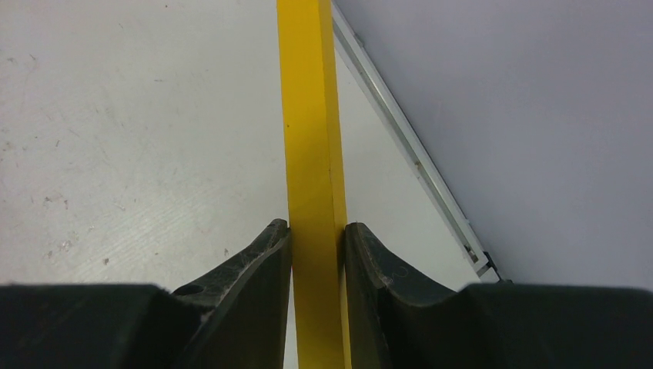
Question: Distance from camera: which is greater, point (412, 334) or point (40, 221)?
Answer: Point (40, 221).

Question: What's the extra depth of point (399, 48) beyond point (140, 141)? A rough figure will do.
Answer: About 48 mm.

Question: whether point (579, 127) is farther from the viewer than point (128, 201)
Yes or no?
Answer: No.

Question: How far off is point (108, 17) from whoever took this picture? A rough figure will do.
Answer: About 318 mm.

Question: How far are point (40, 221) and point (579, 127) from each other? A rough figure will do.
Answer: About 457 mm.

